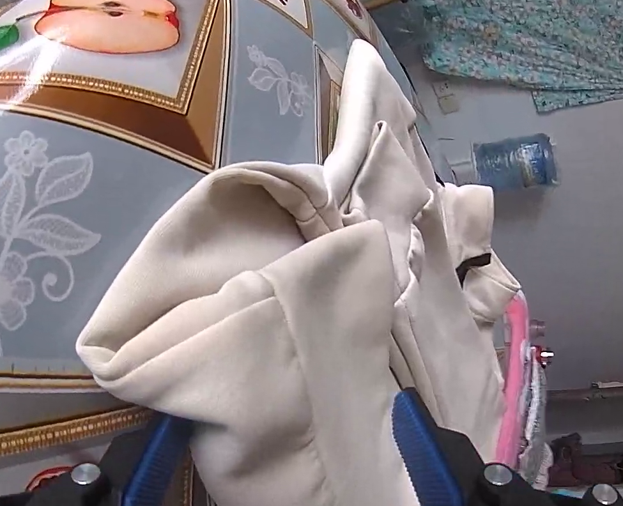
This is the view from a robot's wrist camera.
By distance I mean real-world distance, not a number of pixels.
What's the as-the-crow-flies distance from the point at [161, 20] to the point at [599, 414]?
My estimate is 390.2 centimeters.
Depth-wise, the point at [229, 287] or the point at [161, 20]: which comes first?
The point at [229, 287] is nearer.
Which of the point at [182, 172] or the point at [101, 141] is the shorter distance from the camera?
Pretty sure it's the point at [101, 141].
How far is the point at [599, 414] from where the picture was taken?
About 258.7 centimeters.
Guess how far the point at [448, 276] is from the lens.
The depth is 35.2 centimeters.
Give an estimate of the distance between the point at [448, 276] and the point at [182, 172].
Just about 28.2 centimeters.
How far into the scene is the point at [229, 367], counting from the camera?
Roughly 10.4 centimeters.
